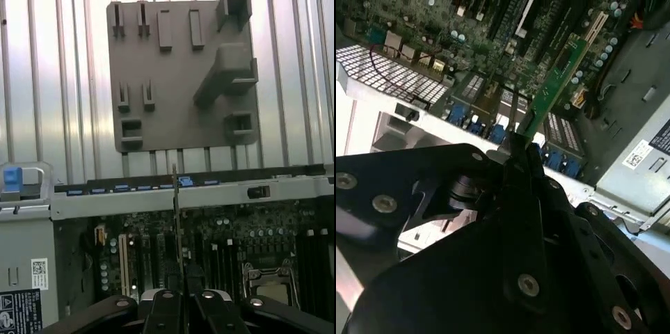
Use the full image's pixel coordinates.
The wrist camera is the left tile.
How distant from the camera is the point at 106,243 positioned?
0.365 metres

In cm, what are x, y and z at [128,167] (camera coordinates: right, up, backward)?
(-5.5, -0.1, -39.3)

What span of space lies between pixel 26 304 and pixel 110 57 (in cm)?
32.4

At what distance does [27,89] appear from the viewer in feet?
1.275

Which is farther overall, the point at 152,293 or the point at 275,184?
the point at 275,184

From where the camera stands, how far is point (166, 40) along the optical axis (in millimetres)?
393

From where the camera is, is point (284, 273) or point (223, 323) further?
point (284, 273)

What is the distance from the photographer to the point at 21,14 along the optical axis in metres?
0.396

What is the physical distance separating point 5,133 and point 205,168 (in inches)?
11.33

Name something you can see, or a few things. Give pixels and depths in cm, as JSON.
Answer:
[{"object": "holder plate", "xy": [179, 76], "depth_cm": 40.1}]

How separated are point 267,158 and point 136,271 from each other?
0.814ft

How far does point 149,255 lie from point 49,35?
344mm

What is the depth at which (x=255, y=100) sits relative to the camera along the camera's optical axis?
416 mm

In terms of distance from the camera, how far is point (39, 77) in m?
0.391

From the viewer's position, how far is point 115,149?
391 mm

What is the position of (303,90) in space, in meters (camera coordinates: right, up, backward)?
(0.209, 0.116, -0.422)

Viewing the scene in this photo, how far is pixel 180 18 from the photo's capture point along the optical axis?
40.4cm

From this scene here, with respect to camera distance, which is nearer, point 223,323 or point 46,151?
point 223,323
